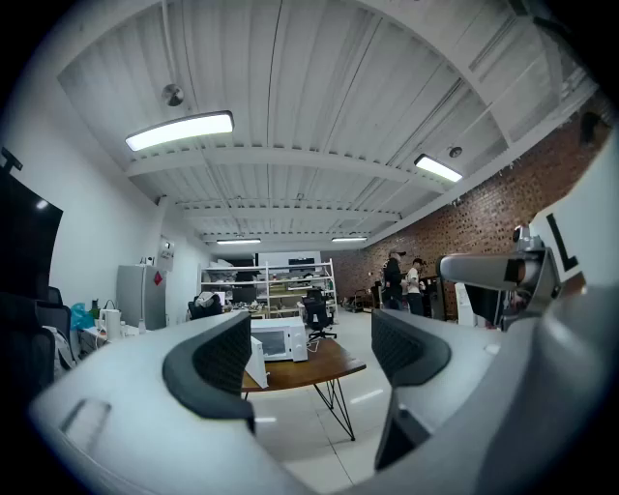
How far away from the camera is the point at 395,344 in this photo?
0.06 m
